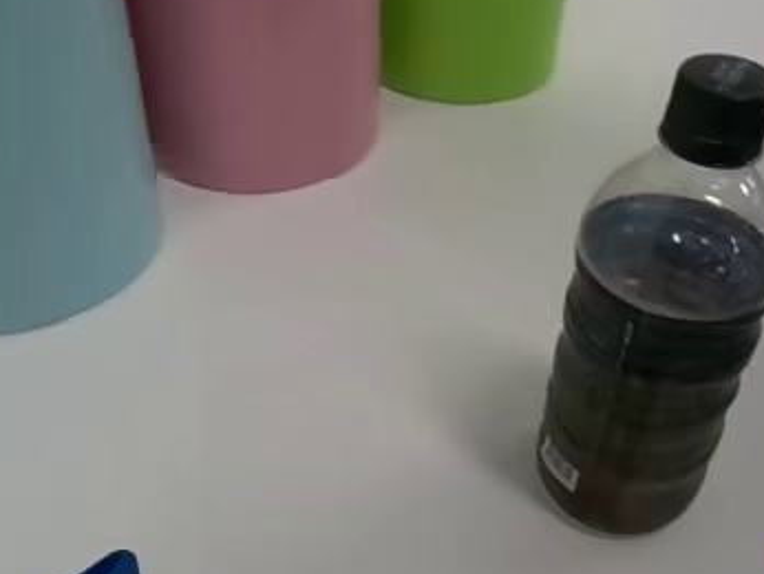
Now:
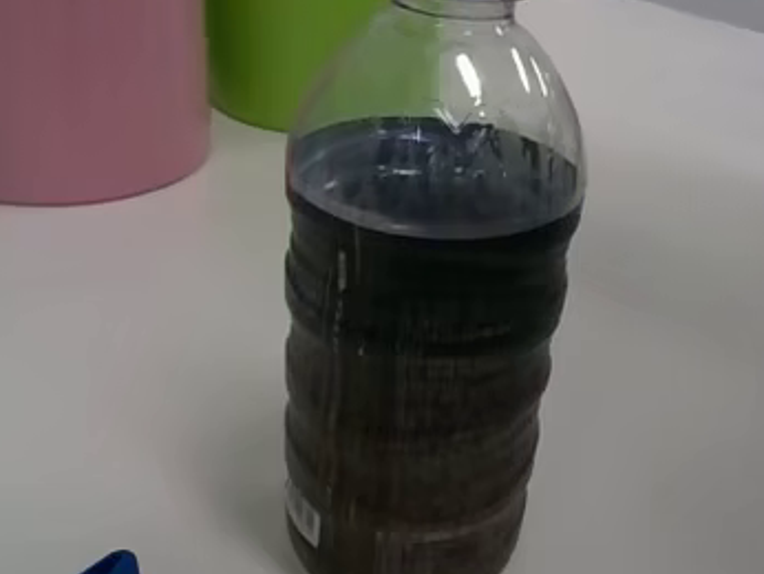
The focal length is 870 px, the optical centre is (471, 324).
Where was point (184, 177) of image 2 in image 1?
[367, 157]
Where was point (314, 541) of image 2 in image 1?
[570, 487]
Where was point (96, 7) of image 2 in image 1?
[314, 35]
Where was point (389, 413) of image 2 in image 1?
[646, 417]
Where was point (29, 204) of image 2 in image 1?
[256, 193]
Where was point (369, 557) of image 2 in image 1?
[614, 500]
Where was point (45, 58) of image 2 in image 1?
[275, 80]
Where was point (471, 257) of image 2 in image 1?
[717, 327]
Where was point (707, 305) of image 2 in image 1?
out of view
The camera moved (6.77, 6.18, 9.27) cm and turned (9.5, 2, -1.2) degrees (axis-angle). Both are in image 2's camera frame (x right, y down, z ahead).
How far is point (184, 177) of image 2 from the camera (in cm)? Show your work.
In image 1: (367, 157)
Lens distortion: small
Without the rotation = (367, 157) rotated by (-9.5, -2, 1.2) degrees = (340, 300)
Disparity in x = 340 − 184 = 156 px
Pixels from centre = 340 − 471 = -131 px
Depth = (focal length × move right − pixels from centre × move ahead) / disparity = (870 × 6.77 − (-131) × 9.27) / 156 = (5889.9 − (-1214.37)) / 156 = 7104.27 / 156 = 45.5 cm
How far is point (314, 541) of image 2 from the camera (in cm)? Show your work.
In image 1: (570, 487)
Lens distortion: small
Without the rotation = (570, 487) rotated by (-9.5, -2, 1.2) degrees = (538, 644)
Disparity in x = 538 − 314 = 224 px
Pixels from centre = 538 − 471 = 67 px
Depth = (focal length × move right − pixels from centre × move ahead) / disparity = (870 × 6.77 − 67 × 9.27) / 224 = (5889.9 − 621.09) / 224 = 5268.81 / 224 = 23.5 cm
